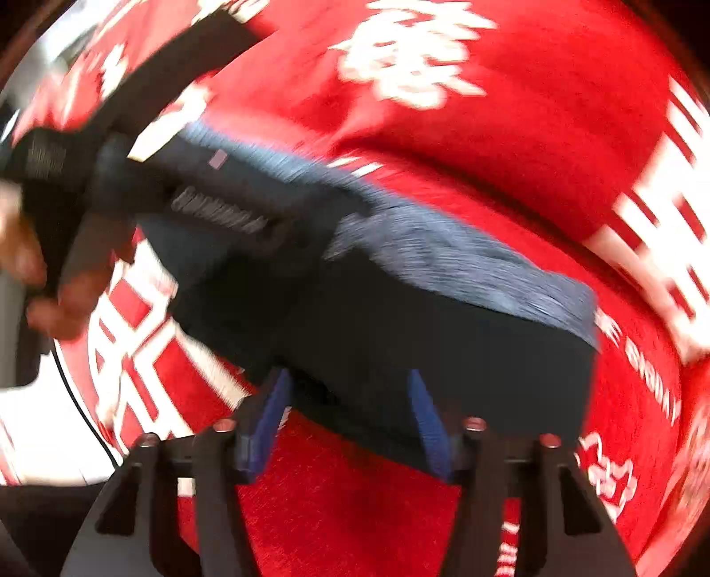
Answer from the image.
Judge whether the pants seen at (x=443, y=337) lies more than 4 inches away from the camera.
yep

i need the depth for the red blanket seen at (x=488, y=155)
9.3 inches

